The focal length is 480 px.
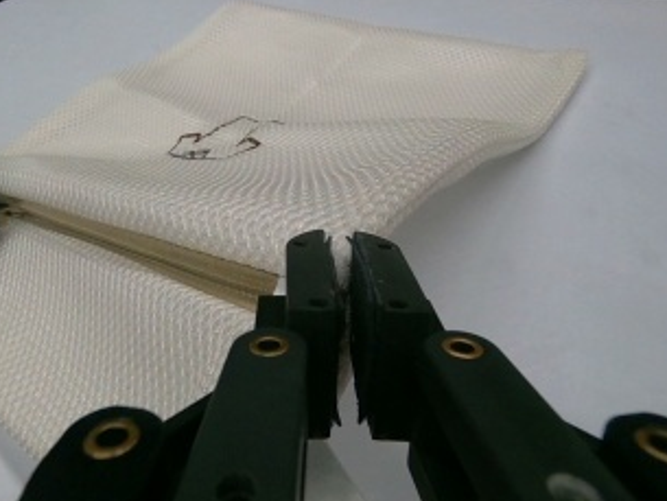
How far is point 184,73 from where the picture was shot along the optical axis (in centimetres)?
34.5

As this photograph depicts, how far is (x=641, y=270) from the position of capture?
0.667 feet

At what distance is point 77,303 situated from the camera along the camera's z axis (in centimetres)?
17.7

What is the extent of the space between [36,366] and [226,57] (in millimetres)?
269

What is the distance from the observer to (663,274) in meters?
0.202

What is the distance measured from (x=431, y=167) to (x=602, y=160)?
13.1 cm

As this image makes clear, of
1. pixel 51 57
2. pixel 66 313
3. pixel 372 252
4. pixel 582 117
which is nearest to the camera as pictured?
pixel 372 252

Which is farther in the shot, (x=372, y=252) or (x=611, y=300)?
(x=611, y=300)

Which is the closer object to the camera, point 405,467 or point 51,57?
point 405,467

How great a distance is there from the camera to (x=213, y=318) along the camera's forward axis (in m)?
0.138

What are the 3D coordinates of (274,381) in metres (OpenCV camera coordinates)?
(-0.008, 0.018, 0.064)

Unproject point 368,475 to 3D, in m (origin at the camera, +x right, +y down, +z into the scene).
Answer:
(0.011, 0.073, 0.154)

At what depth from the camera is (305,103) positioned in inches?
11.83

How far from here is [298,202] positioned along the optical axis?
0.155 metres

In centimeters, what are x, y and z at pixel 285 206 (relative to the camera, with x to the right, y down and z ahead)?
(-1.6, -1.4, 15.1)

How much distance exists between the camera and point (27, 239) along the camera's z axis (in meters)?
0.202

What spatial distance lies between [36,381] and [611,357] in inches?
8.20

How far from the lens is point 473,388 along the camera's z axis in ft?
0.207

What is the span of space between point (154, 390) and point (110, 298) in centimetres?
4.8

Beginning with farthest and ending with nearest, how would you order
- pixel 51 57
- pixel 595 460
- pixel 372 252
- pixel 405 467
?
pixel 51 57
pixel 405 467
pixel 372 252
pixel 595 460

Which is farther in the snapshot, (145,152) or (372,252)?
(145,152)

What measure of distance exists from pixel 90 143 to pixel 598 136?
299 millimetres

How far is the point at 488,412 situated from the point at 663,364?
0.503 ft
